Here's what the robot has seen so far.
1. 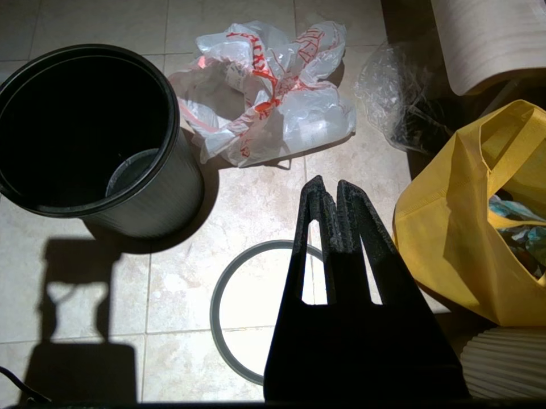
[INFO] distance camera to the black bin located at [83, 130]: 0.656 metres.
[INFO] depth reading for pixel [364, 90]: 0.783 metres.
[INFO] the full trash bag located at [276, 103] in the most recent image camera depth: 0.569 metres.
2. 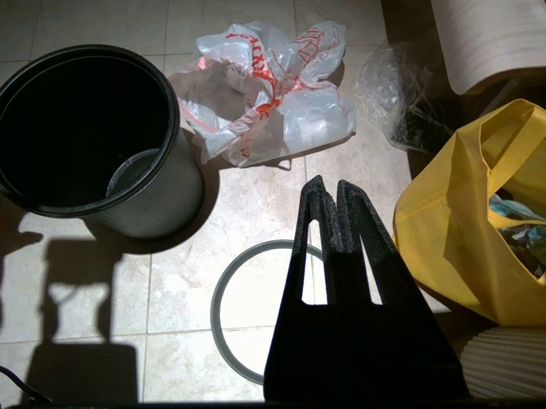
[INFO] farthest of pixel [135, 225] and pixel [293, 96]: Pixel [293, 96].
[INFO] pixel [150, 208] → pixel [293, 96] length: 0.354 metres.
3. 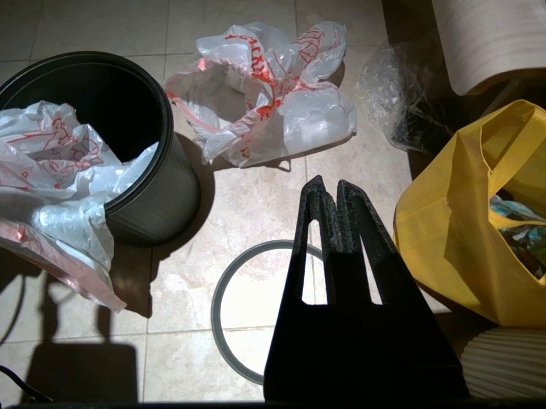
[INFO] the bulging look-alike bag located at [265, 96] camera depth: 0.545 metres.
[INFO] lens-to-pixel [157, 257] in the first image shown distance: 0.714 metres.
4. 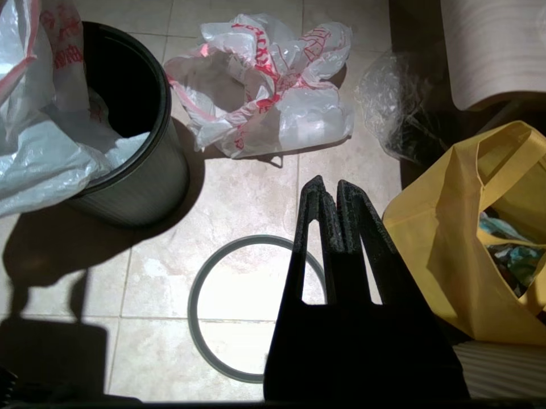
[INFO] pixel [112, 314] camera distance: 0.663 metres.
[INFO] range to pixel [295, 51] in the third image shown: 0.662 metres.
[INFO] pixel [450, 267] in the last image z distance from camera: 0.537 metres.
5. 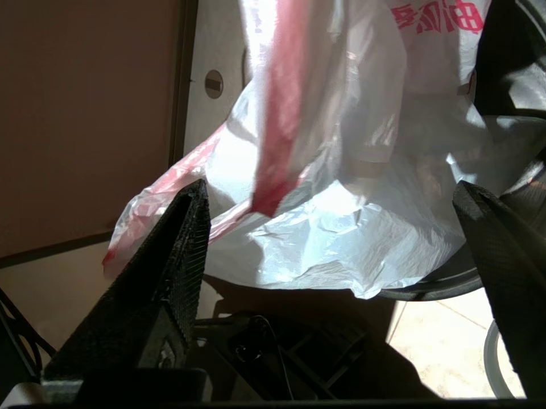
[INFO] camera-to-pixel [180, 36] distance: 0.797 metres.
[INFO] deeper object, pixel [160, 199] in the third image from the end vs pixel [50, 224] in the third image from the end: Pixel [160, 199] in the third image from the end.
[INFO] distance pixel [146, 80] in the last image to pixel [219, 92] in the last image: 0.173 metres.
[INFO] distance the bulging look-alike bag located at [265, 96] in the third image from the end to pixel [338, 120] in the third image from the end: 0.212 metres.
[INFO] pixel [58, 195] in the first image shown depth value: 0.599 metres.
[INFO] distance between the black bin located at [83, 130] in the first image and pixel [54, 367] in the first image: 0.417 metres.
